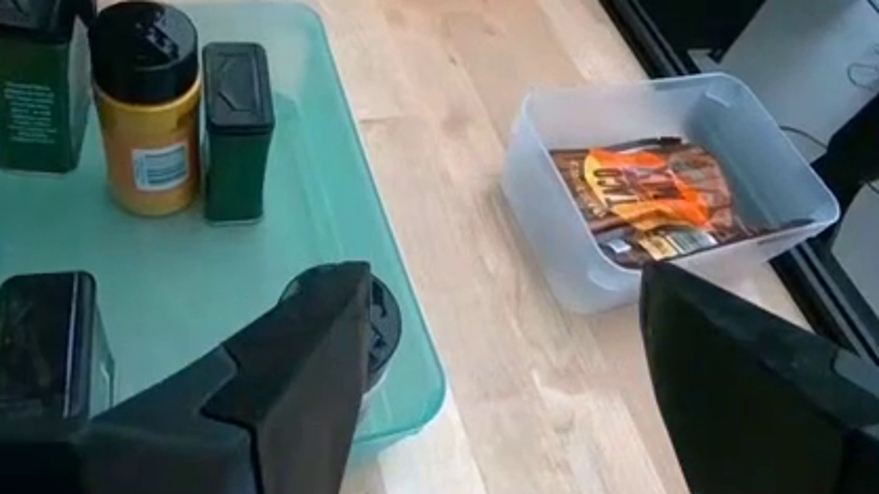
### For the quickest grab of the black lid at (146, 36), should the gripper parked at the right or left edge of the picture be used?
Left.

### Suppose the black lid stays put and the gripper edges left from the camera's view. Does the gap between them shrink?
Yes.

